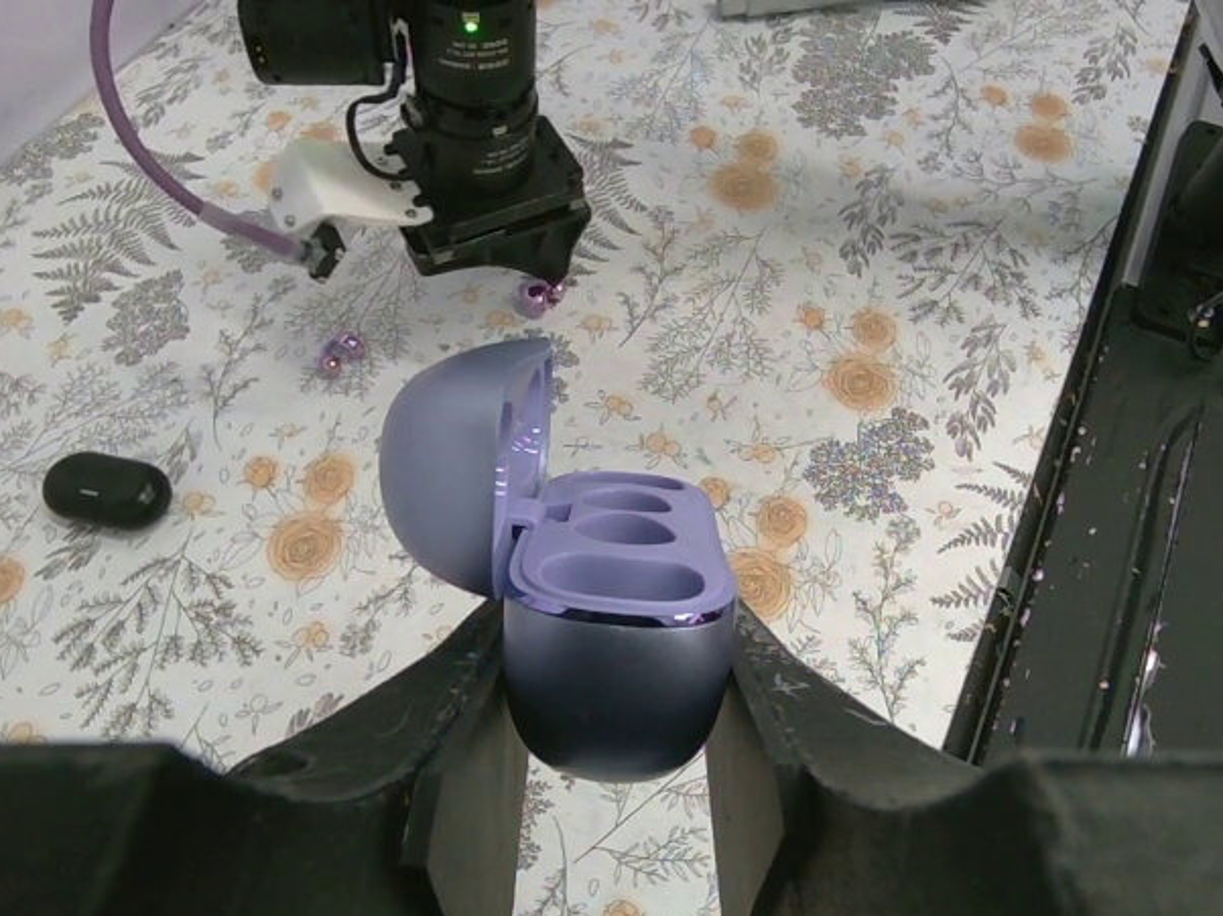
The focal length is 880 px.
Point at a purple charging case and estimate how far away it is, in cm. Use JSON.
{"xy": [580, 547], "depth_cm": 10.5}
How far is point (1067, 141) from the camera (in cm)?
61.5
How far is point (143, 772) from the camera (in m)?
0.037
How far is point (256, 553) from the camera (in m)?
0.462
